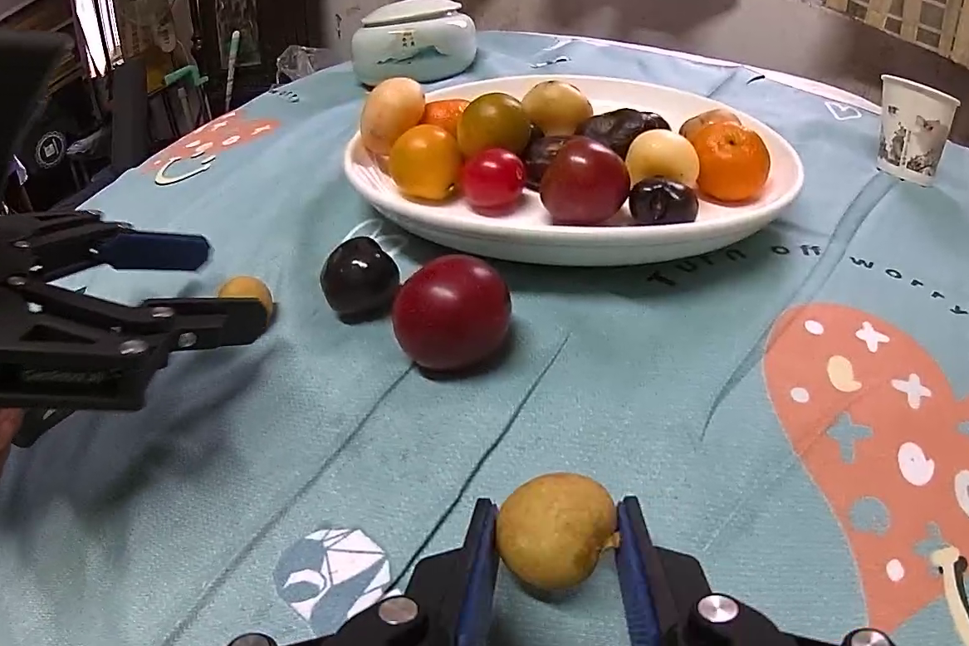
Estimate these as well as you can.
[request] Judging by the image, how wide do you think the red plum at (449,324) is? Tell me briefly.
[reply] Maybe 4.0 cm.
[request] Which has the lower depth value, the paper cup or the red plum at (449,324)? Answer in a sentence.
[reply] The red plum is in front.
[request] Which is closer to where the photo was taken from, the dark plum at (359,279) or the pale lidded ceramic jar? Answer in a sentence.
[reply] Pretty sure it's the dark plum.
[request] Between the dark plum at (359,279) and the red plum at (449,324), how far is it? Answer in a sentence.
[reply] It's about 5.6 cm.
